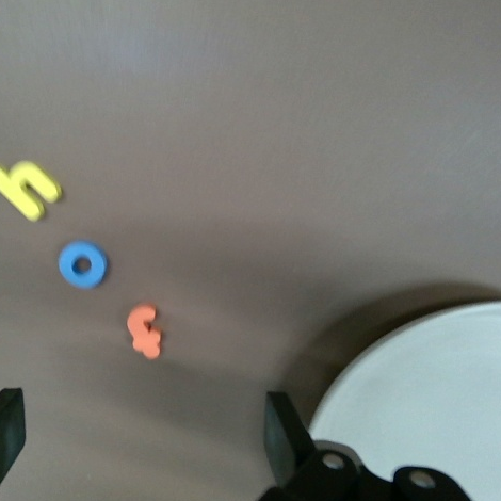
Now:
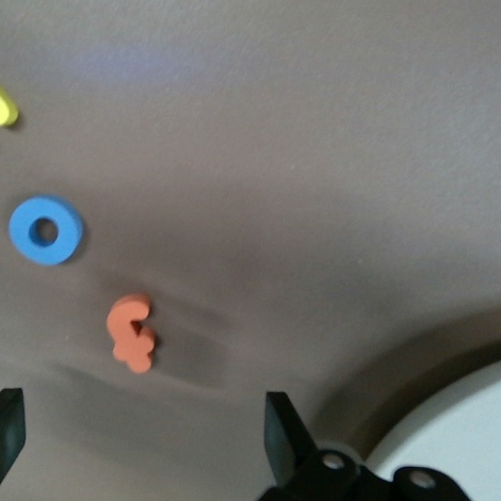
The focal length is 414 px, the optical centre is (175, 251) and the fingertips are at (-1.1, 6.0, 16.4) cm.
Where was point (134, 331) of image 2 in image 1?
[146, 328]
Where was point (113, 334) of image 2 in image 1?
[132, 331]
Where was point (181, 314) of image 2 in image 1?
[179, 315]
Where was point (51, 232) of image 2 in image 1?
[86, 266]
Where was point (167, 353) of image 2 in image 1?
[170, 343]
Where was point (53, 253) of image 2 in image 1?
[88, 279]
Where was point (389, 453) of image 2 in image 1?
[335, 390]
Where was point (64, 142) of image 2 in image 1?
[93, 206]
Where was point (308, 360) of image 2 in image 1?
[271, 338]
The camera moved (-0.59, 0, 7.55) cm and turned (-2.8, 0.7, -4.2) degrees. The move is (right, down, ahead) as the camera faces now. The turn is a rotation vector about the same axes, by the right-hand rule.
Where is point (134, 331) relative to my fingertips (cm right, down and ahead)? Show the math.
Match in image 1: (146, 328)
Lens distortion: small
With the camera's turn undone = (146, 328) rotated by (2.8, -0.7, 4.2) degrees = (136, 305)
Parallax in y = 305 - 331 = -26 px
Pixels from centre = 305 - 251 = 54 px
Depth = (focal length * move down - pixels from centre * move ahead) / parallax = (414 * 0 - 54 * 7.55) / (-26) = (0 - 407.7) / (-26) = -407.7 / (-26) = 15.7 cm
Right of the camera = (x - centre x) * depth / focal length = (134 - 175) * 15.7 / 414 = -1.6 cm
Down from the camera = (y - centre y) * depth / focal length = (331 - 251) * 15.7 / 414 = 3.0 cm
Offset = (right, down, depth) - fingertips = (-1.6, 3.0, 15.7) - (-1.1, 6.0, 16.4) = (-0.5, -3.0, -0.7) cm
Would closing now pinch that exact spot? no
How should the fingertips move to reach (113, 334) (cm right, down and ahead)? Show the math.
Match in image 1: (132, 331)
Lens distortion: small
With the camera's turn undone = (132, 331) rotated by (2.8, -0.7, 4.2) degrees = (122, 307)
Parallax in y = 307 - 334 = -27 px
Pixels from centre = 307 - 251 = 56 px
Depth = (focal length * move down - pixels from centre * move ahead) / parallax = (414 * 0 - 56 * 7.55) / (-27) = (0 - 422.8) / (-27) = -422.8 / (-27) = 15.7 cm
Right of the camera = (x - centre x) * depth / focal length = (113 - 175) * 15.7 / 414 = -2.4 cm
Down from the camera = (y - centre y) * depth / focal length = (334 - 251) * 15.7 / 414 = 3.1 cm
Offset = (right, down, depth) - fingertips = (-2.4, 3.1, 15.7) - (-1.1, 6.0, 16.4) = (-1.3, -2.9, -0.7) cm
Would closing now pinch that exact spot? no
